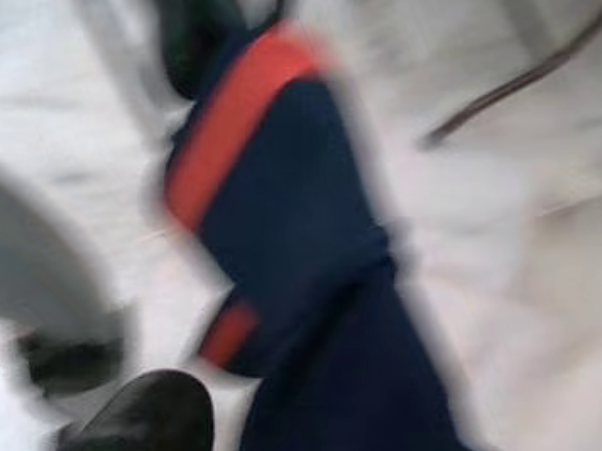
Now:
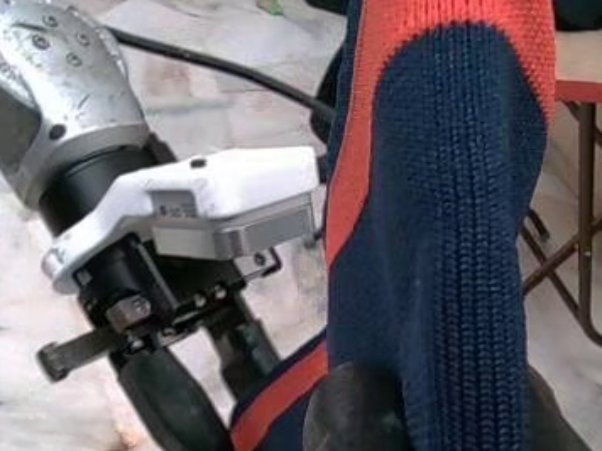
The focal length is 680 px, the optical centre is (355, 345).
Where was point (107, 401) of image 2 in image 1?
hidden
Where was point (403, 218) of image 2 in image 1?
on the gripper
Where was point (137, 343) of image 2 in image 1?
moved
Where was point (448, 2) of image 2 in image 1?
moved
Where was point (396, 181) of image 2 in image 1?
on the gripper
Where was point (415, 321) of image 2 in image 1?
on the gripper
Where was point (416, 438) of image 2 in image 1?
on the gripper
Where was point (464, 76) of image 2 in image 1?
moved
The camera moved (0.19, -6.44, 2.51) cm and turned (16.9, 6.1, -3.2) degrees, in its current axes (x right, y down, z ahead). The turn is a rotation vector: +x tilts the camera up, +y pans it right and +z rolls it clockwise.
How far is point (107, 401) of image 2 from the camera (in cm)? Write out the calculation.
Same point in image 1: hidden, so can't triangulate
Depth by eye ≈ 105.6 cm
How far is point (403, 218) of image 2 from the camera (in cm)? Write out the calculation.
Same point in image 1: it moves with the camera, so can't triangulate
Depth by eye ≈ 6.8 cm
